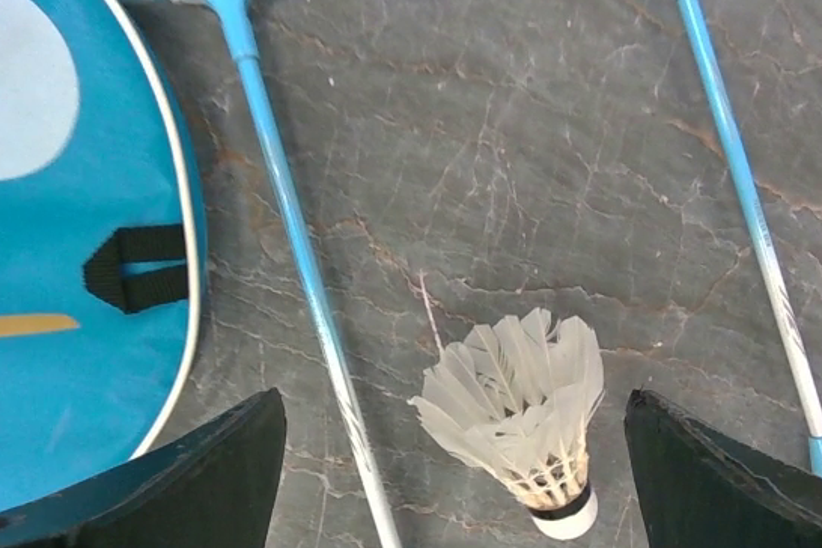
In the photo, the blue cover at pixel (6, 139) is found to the left of the gripper.
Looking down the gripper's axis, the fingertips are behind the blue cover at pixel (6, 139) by 8.7 centimeters.
